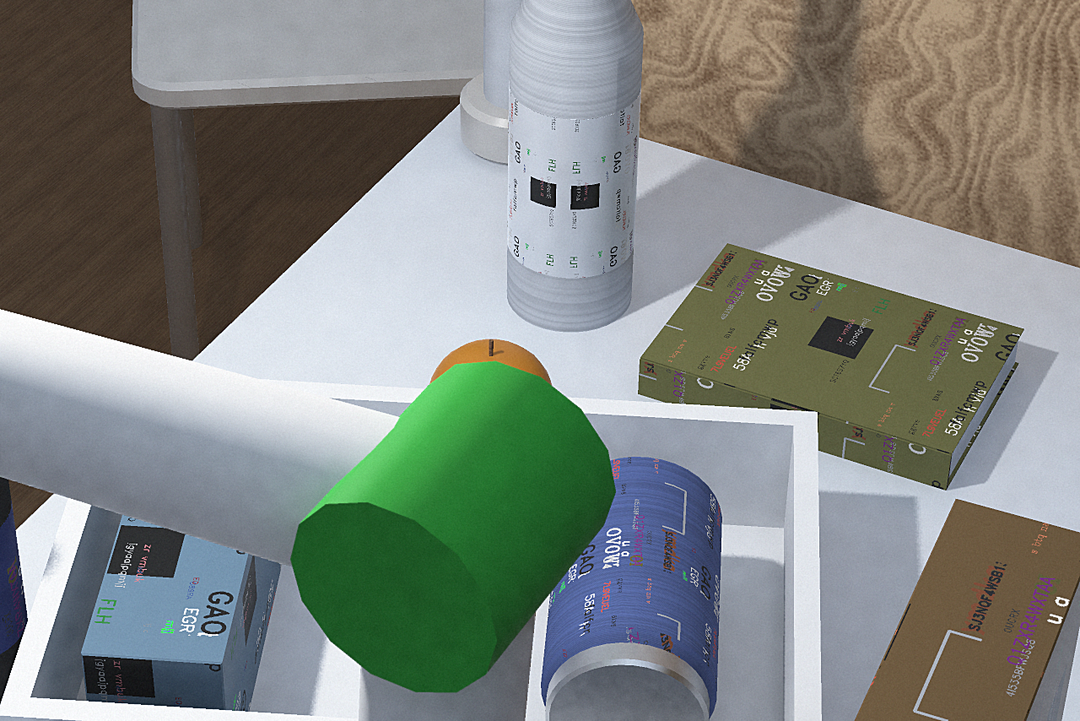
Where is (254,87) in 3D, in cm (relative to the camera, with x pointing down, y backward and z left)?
(-25.8, -252.0, 27.0)

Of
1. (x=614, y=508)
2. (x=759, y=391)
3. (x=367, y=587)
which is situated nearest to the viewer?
(x=367, y=587)

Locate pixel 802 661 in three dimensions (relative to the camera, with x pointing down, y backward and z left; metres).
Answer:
(0.143, -1.268, -0.125)

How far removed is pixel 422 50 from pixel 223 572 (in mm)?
1340

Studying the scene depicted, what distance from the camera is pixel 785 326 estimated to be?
5.114 ft

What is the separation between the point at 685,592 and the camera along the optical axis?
1.30 metres

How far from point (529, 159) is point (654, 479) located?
259mm

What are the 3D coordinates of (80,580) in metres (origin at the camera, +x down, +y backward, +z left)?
(0.110, -1.334, 0.230)

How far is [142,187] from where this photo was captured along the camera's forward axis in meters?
3.19

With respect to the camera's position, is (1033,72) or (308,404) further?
(1033,72)

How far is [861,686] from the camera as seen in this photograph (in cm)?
136.1

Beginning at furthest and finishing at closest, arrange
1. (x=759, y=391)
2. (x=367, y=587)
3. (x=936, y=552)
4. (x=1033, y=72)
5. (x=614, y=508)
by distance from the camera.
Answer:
1. (x=1033, y=72)
2. (x=759, y=391)
3. (x=614, y=508)
4. (x=936, y=552)
5. (x=367, y=587)

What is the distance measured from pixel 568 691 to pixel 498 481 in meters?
0.68

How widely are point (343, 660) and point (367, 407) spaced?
0.462ft

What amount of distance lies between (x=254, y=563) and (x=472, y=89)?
1.682 ft

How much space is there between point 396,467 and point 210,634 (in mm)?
679

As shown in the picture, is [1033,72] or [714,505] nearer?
[714,505]

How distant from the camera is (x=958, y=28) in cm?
164.3

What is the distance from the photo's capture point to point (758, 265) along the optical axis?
1606 mm

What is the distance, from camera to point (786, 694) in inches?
51.92

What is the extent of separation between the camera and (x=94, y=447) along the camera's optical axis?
2.122 ft

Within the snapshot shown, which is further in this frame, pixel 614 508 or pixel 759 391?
pixel 759 391

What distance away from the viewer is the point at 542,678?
4.229 feet
